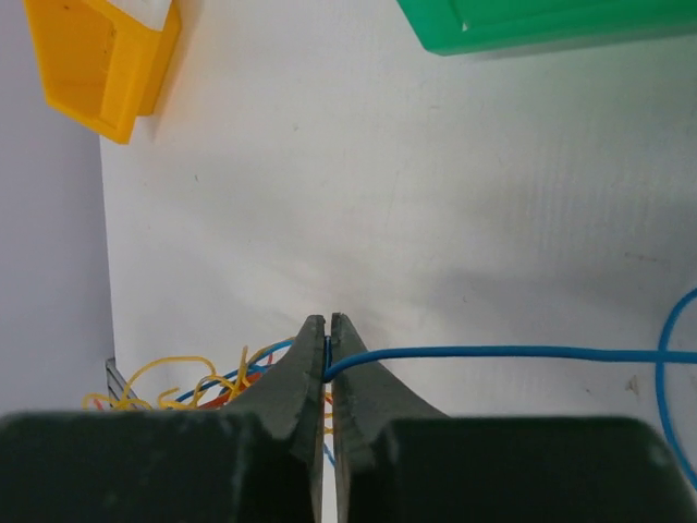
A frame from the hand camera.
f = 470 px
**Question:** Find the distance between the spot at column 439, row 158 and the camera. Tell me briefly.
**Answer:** Around 18.2 cm.

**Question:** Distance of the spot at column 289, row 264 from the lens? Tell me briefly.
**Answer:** 27.0 cm, roughly.

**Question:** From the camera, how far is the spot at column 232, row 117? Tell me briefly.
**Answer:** Approximately 30.2 cm.

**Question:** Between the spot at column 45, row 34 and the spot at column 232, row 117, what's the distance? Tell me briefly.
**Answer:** Roughly 22.7 cm.

